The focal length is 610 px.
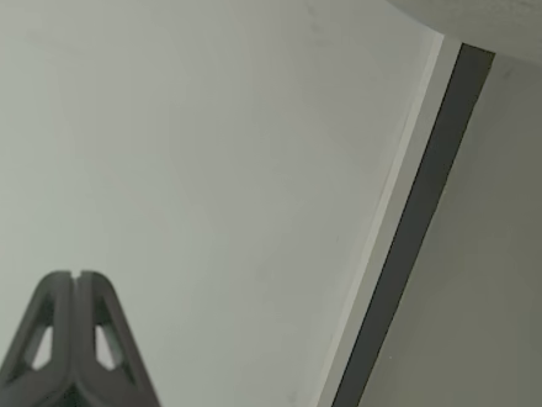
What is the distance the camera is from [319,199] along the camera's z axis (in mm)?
760

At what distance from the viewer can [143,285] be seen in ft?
2.37

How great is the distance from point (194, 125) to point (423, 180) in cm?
28.4

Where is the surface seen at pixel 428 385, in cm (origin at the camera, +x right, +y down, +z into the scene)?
(18.3, 22.0, 79.6)

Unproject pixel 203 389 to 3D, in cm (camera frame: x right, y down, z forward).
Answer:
(-8.8, 25.3, 82.2)

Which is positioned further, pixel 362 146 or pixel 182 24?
pixel 362 146

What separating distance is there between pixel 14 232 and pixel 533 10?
21.12 inches

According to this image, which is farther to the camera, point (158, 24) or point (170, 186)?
point (170, 186)

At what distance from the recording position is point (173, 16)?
2.010 feet

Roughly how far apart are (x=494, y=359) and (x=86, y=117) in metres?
0.50

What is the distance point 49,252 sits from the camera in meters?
0.66

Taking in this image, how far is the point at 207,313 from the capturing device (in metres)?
0.77

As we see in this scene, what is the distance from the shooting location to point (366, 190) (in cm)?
77.6

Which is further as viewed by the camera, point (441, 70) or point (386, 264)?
point (386, 264)

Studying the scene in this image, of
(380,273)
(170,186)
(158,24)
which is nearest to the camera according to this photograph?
(158,24)

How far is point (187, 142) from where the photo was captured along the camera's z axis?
2.205 ft

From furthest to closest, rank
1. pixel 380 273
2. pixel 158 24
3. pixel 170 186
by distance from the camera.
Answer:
pixel 380 273, pixel 170 186, pixel 158 24

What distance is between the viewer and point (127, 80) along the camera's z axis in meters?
0.62

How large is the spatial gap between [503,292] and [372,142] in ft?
0.68

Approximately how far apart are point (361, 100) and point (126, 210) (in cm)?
28.3

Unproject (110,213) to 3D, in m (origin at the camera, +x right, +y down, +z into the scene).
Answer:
(-0.178, 0.010, 0.671)

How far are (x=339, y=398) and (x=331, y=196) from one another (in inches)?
12.21

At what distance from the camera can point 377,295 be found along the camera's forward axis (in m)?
0.83
